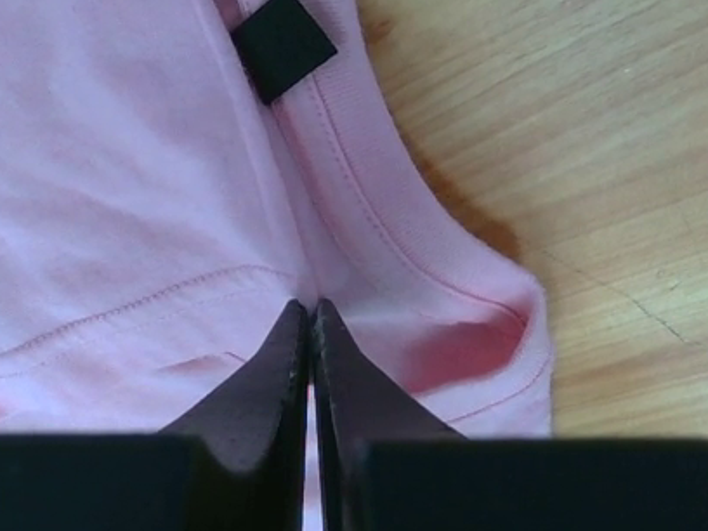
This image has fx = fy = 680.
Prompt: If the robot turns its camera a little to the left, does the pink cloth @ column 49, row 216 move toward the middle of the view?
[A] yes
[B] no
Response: A

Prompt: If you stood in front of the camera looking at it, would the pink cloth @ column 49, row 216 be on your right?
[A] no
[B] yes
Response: B

